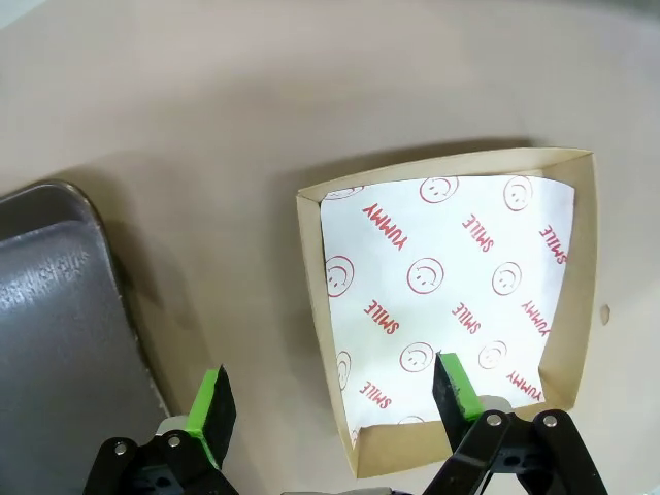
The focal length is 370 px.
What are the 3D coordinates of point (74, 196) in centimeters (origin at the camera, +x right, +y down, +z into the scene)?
(-10.0, -2.2, 12.3)

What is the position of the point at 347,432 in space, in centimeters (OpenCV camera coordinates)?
(0.9, 8.8, 16.8)

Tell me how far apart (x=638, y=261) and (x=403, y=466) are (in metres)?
0.190

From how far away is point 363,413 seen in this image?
18.3cm

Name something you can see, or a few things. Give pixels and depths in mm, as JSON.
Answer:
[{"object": "empty lined box", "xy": [454, 300], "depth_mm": 170}]

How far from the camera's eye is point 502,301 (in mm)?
173

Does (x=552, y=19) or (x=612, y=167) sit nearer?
(x=552, y=19)

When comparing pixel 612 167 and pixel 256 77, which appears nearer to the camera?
pixel 256 77

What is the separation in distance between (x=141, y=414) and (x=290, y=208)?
0.449 ft

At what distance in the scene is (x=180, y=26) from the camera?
0.133 meters

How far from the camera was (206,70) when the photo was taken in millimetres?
140

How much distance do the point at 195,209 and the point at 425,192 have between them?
9.8 centimetres

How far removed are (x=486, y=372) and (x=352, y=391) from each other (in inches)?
2.92

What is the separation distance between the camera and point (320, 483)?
198 mm

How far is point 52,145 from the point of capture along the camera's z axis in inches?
5.49

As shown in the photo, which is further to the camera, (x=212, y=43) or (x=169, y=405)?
(x=169, y=405)

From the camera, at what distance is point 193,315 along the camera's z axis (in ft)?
0.541

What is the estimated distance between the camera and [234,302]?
16.5 centimetres
